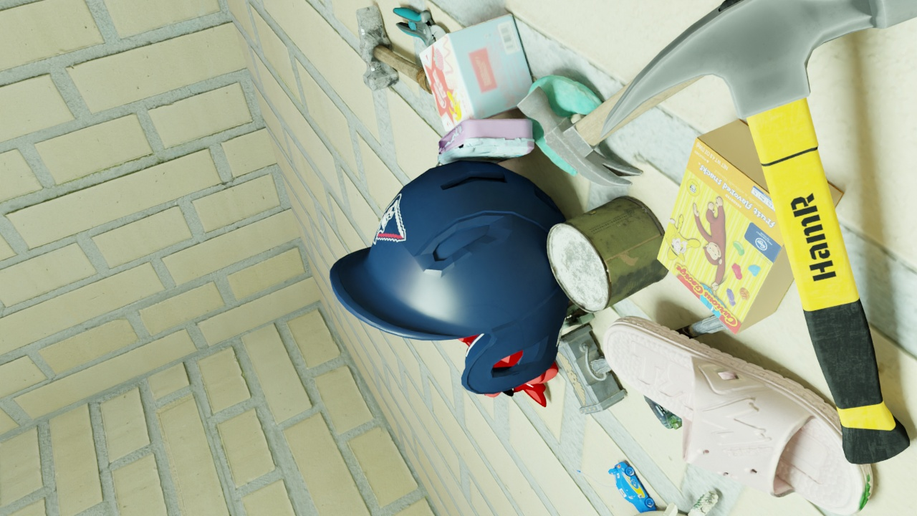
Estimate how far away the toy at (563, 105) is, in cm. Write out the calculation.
Endpoints: (566, 76), (566, 172)
Real size ~ 9.3 cm
Apparent size = 172 - 76 = 96 px
Focal length ~ 660 px
Depth = focal length * real size / apparent size = 660 * 9.3 / 96 = 63.9 cm
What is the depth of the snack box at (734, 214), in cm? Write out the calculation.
Endpoints: (694, 139), (753, 324)
Real size ~ 14.0 cm
Apparent size = sqrt((753 - 694)**2 + (324 - 139)**2) = 194 px
Depth = focal length * real size / apparent size = 660 * 14.0 / 194 = 47.6 cm
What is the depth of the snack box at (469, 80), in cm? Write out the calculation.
Endpoints: (430, 88), (526, 56)
Real size ~ 10.9 cm
Apparent size = sqrt((526 - 430)**2 + (88 - 56)**2) = 101 px
Depth = focal length * real size / apparent size = 660 * 10.9 / 101 = 71.2 cm
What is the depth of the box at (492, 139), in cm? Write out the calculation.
Endpoints: (438, 143), (533, 136)
Real size ~ 10.5 cm
Apparent size = sqrt((533 - 438)**2 + (143 - 136)**2) = 95 px
Depth = focal length * real size / apparent size = 660 * 10.5 / 95 = 72.9 cm
